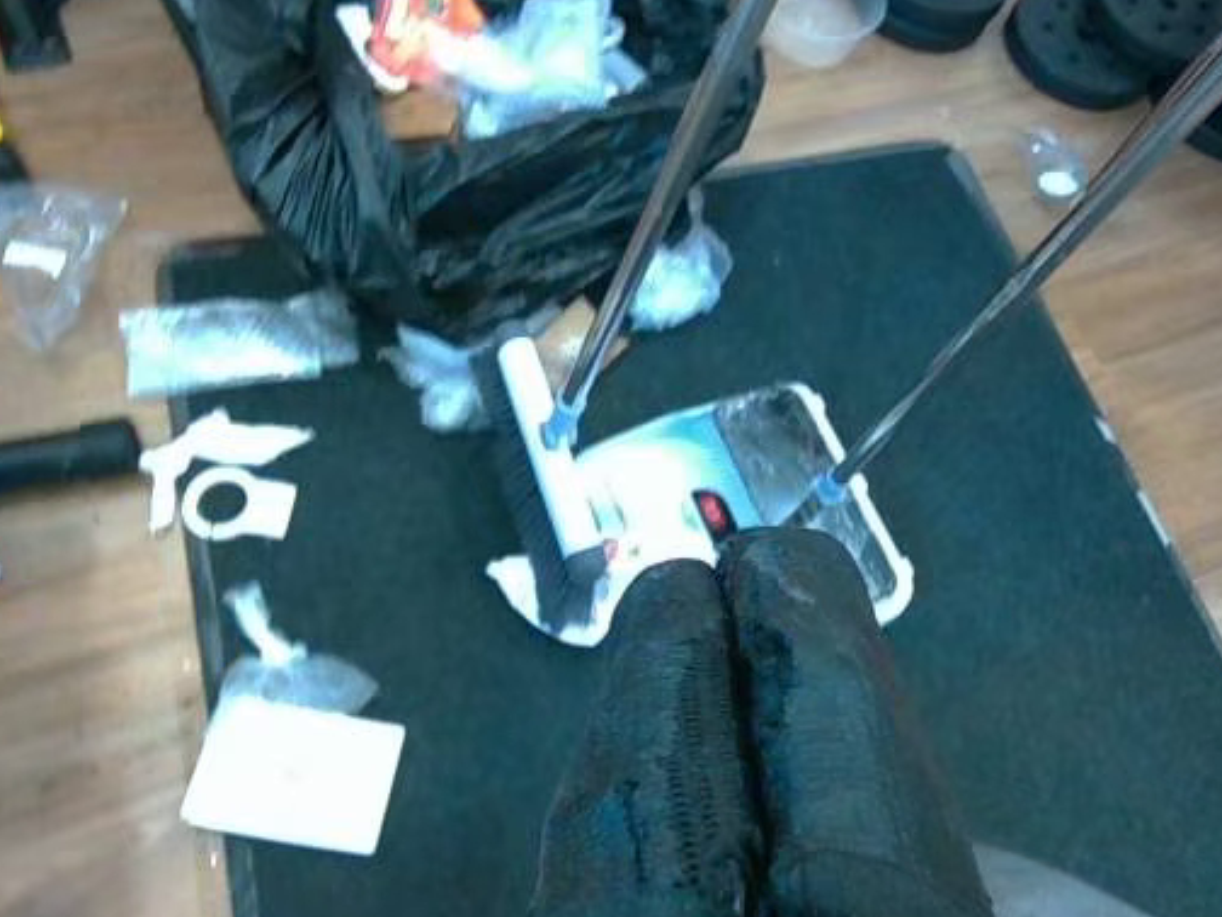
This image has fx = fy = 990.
Q1. Where along the depth axis is the white card @ (287, 775), counting from the camera? Give it in centimetres.
A1. It's about 75.1 centimetres away.

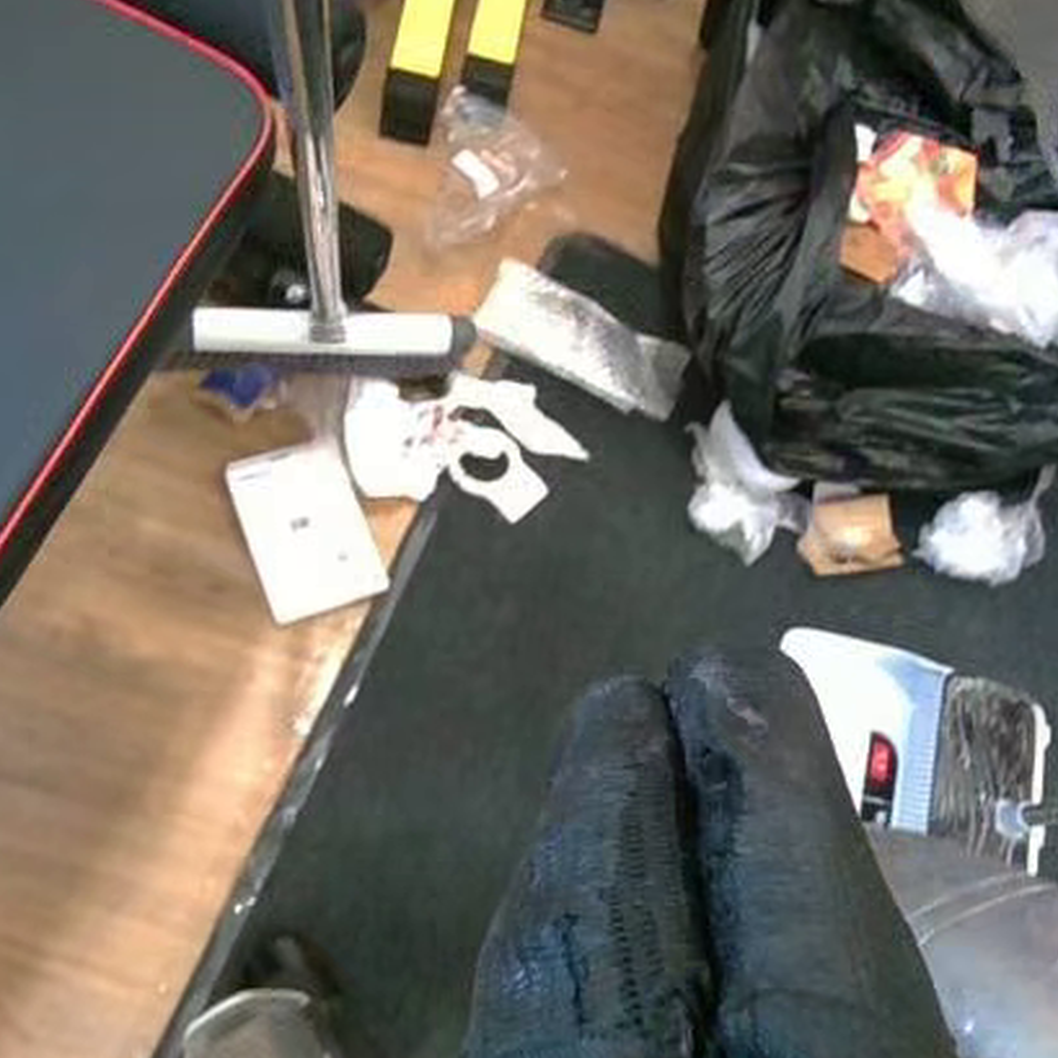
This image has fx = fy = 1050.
Q2. Where along the depth axis is the white card @ (306, 531), counting from the camera? Give it in centimetres.
A2. It's about 84.6 centimetres away.

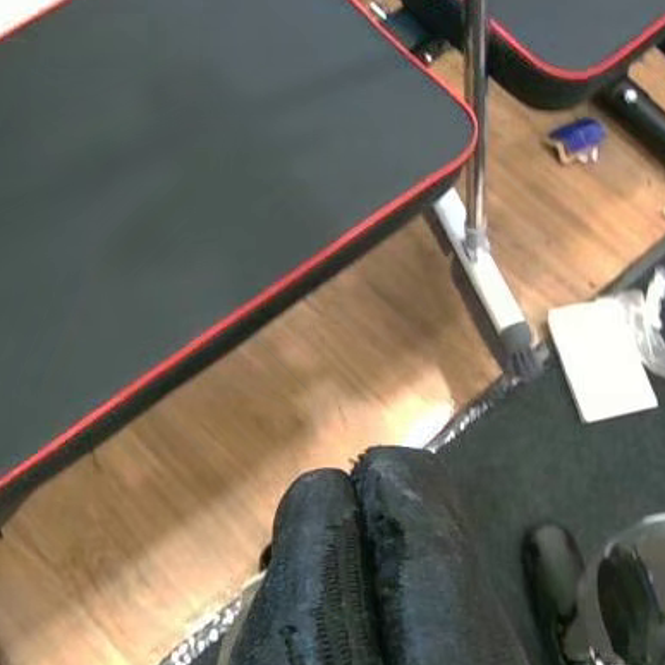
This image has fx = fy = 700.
Q3. Where along the depth axis is the white card @ (600, 361), counting from the camera? Give it in centimetres.
A3. It's about 84.6 centimetres away.

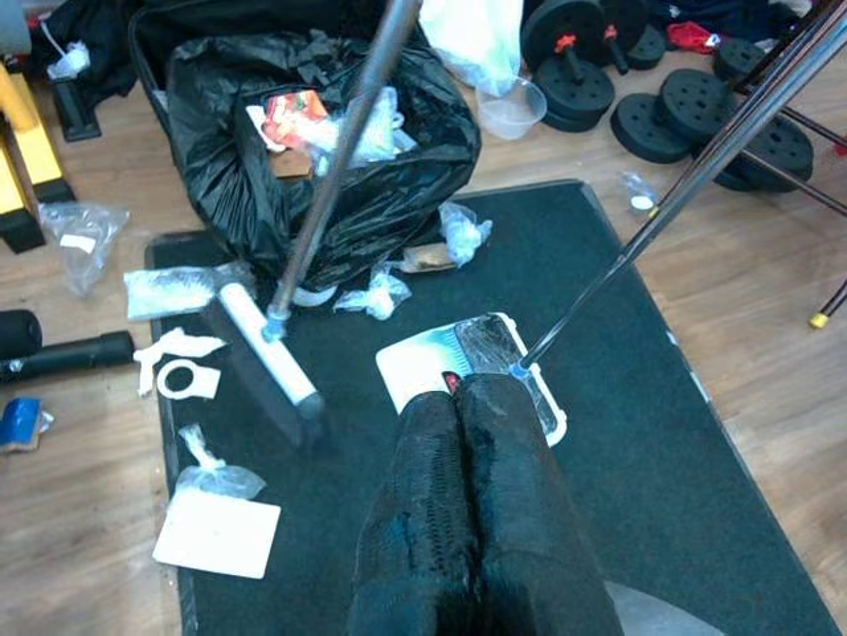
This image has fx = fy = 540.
Q4. Where along the depth axis is the trash bag @ (219, 76), counting from the camera? Give it in centimetres.
A4. It's about 86.0 centimetres away.

